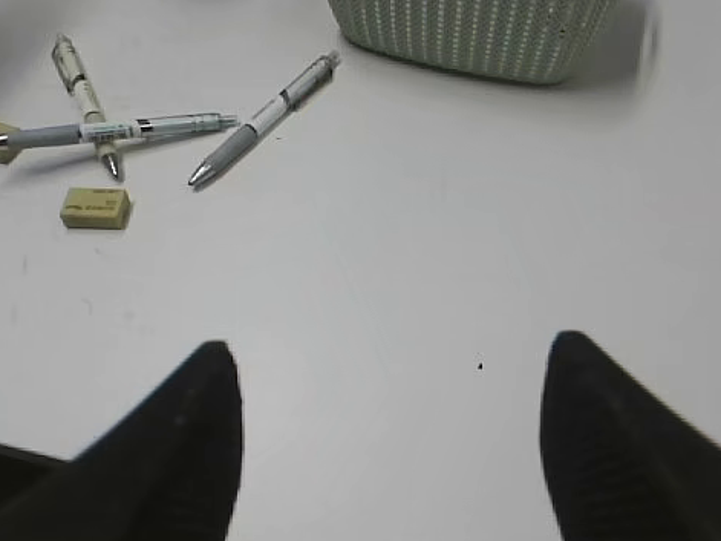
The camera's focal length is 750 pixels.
- Need depth of the spot at <207, 397> from the camera. Roughly is fine.
- 0.10 m
- Is the spot at <565, 360> or the spot at <718, 376> the nearer one?
- the spot at <565, 360>
- From this vantage point, how far off is the spot at <498, 339>? Roughly is fine.
- 0.38 m
